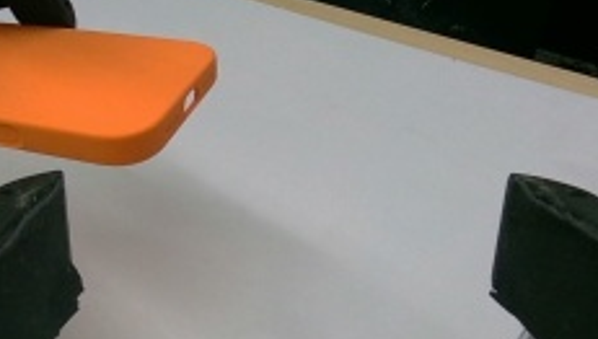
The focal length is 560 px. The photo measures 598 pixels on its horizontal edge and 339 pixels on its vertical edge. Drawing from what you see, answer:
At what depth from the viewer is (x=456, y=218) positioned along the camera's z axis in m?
0.314

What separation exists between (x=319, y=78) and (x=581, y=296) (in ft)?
1.252

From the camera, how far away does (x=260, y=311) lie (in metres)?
0.248

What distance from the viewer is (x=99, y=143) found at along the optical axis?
0.156 metres

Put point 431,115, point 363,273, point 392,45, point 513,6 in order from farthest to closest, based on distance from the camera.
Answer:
point 513,6, point 392,45, point 431,115, point 363,273

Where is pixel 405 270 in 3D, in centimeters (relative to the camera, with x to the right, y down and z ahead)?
(5.0, 4.8, 27.7)

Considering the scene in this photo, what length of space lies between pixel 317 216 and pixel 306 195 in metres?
0.019

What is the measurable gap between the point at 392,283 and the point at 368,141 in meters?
0.130

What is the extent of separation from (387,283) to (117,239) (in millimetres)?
135

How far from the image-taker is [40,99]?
17.0 cm

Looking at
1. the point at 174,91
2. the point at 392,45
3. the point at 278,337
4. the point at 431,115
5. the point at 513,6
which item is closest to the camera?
the point at 174,91

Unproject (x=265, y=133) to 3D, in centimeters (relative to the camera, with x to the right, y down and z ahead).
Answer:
(-2.3, -2.4, 37.9)

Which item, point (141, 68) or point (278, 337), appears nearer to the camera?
point (141, 68)

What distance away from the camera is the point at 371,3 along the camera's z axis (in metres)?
1.731

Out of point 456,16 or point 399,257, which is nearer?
point 399,257

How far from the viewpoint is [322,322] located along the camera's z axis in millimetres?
247

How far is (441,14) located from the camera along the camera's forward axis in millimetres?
2112

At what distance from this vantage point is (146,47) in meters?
0.206

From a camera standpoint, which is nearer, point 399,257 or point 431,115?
point 399,257

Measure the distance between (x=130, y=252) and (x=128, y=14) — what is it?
363 mm

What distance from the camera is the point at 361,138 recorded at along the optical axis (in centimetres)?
37.9

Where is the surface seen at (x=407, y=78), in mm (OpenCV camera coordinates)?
(85, -72, 460)

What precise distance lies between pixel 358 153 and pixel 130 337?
0.189m
